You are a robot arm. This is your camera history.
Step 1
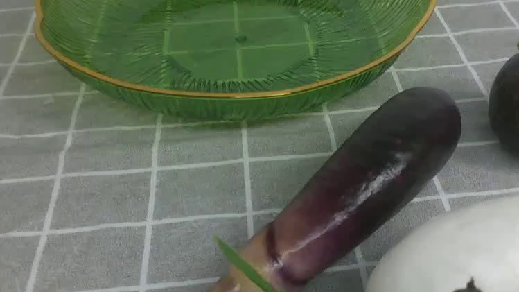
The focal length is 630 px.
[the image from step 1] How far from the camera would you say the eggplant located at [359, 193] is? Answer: 0.270 m
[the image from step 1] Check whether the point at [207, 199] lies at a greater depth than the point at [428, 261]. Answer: yes
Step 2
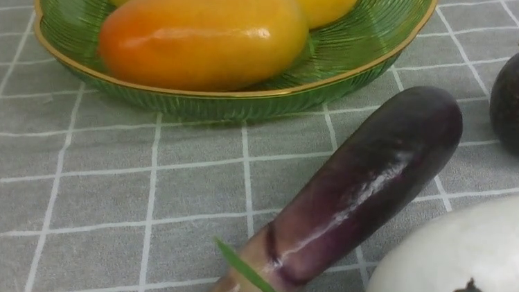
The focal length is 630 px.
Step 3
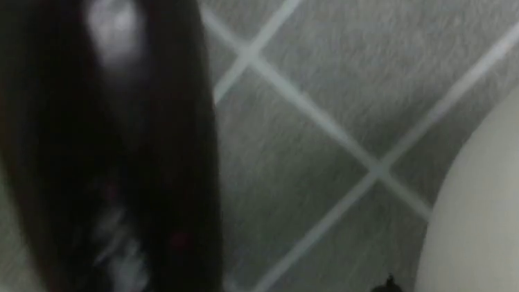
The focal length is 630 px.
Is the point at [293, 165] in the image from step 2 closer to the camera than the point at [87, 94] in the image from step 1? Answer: yes
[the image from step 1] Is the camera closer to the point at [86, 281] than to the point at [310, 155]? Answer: yes
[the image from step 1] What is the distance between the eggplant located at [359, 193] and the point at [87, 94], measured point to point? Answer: 0.201 m
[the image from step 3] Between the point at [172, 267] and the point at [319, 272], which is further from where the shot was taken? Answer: the point at [319, 272]
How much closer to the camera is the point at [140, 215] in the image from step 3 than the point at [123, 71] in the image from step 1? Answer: 0.290 m
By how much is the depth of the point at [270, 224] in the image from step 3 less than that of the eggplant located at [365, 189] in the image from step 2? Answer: 0.122 m
